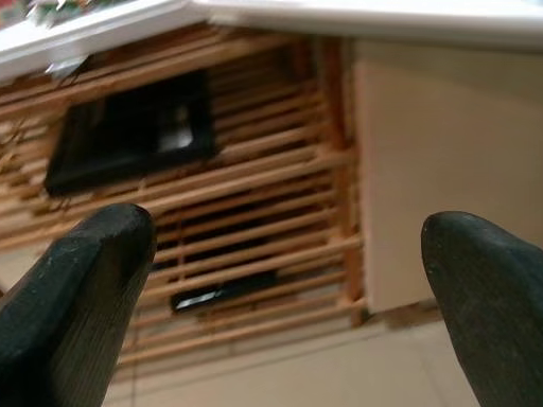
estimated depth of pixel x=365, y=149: 54 cm.
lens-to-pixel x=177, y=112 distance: 64 cm.
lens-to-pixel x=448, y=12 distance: 22 cm.
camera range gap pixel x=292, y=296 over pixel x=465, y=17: 71 cm.
